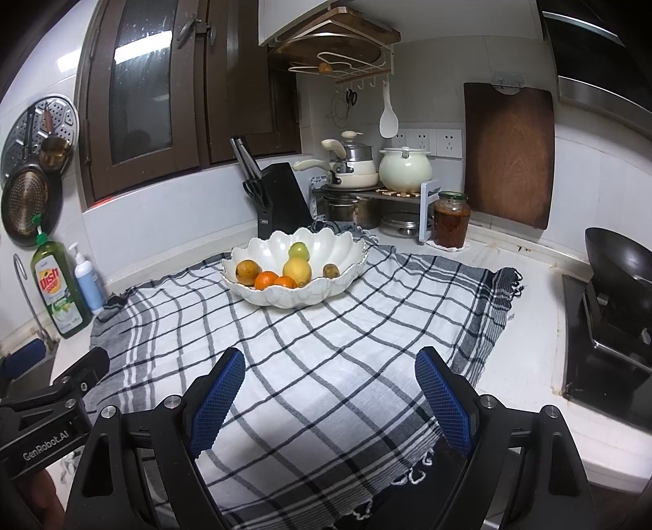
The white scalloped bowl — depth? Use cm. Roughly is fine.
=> About 58 cm.
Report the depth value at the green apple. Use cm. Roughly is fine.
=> About 55 cm.
